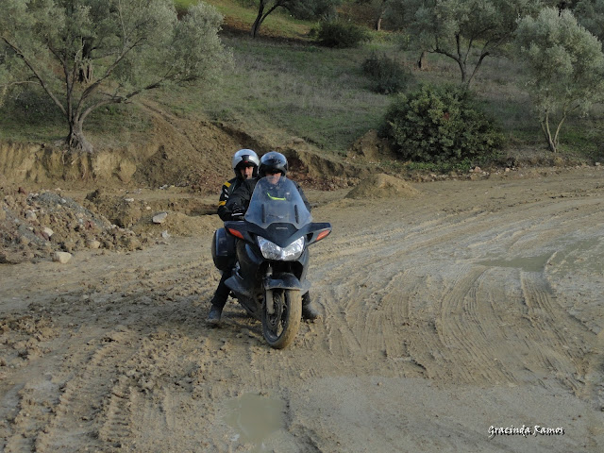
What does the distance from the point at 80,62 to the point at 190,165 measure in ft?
14.9

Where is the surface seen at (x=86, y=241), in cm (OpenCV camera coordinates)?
(-361, 24, 1123)

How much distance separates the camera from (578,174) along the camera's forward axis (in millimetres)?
19797

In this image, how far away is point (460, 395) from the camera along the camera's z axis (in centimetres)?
529

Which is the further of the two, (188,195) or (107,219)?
(188,195)

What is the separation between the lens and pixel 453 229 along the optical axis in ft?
41.8

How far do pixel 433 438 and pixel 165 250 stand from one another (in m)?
7.51

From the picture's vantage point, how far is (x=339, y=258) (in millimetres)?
10609

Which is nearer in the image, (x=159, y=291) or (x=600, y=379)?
(x=600, y=379)

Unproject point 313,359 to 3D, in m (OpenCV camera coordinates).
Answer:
(0.11, 1.22, 6.15)

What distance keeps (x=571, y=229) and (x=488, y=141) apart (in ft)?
34.0

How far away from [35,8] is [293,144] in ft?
28.9

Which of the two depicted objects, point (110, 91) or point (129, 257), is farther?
point (110, 91)

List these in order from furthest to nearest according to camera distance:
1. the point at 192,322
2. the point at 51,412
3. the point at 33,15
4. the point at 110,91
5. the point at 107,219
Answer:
1. the point at 110,91
2. the point at 33,15
3. the point at 107,219
4. the point at 192,322
5. the point at 51,412

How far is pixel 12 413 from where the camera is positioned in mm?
4977

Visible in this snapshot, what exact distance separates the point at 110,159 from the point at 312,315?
1558 centimetres

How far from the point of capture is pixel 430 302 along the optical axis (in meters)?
7.91

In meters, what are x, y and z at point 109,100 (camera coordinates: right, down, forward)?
(-6.16, -4.02, 21.39)

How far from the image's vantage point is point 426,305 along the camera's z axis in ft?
25.6

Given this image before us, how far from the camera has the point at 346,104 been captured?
89.7 ft

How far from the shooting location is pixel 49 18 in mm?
19312

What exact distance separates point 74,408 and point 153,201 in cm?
1201

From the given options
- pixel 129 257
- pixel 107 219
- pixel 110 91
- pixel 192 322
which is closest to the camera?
pixel 192 322
